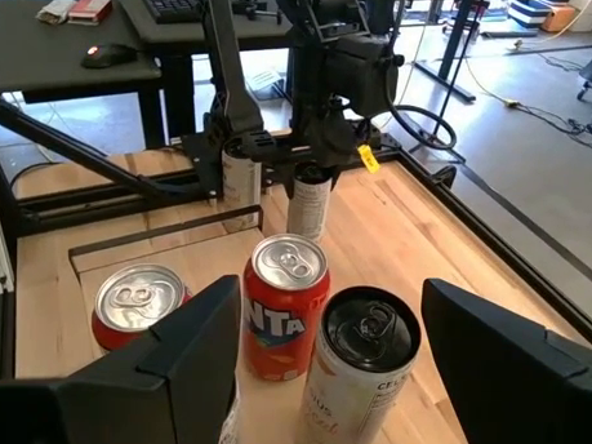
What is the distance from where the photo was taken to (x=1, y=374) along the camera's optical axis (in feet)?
1.614

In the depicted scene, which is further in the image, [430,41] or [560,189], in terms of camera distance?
[430,41]

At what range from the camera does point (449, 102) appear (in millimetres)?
3298

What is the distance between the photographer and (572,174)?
2655 mm

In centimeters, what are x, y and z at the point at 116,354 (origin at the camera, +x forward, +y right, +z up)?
(6.5, -2.8, -2.1)

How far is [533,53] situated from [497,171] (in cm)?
268.6

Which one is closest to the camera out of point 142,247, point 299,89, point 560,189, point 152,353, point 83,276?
point 152,353

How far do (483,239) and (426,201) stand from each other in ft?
0.425

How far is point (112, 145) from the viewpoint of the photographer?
2321 mm

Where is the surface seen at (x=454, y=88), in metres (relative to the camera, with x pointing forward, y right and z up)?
(3.459, 1.327, 1.116)

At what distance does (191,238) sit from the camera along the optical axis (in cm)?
68.8

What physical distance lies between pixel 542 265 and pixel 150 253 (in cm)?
196.7

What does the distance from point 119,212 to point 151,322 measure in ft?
1.639

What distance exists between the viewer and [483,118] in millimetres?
3158

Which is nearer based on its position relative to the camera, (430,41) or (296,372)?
(296,372)

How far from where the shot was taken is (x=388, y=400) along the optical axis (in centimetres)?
23.1

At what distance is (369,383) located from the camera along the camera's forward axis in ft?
0.697

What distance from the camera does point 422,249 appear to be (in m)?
0.716

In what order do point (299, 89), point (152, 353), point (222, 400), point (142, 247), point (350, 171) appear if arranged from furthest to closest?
point (350, 171), point (142, 247), point (299, 89), point (222, 400), point (152, 353)

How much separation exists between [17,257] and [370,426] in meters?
0.597

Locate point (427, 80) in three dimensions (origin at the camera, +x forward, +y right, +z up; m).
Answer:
(3.527, 1.120, 1.202)

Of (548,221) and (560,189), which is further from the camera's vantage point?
(560,189)

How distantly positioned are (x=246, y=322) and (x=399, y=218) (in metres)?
0.513
